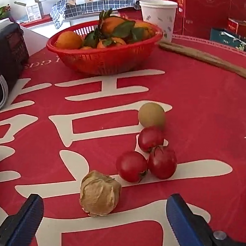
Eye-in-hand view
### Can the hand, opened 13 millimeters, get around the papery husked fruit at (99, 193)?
nope

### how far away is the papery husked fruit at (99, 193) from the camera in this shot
Roughly 11.5 centimeters from the viewpoint.

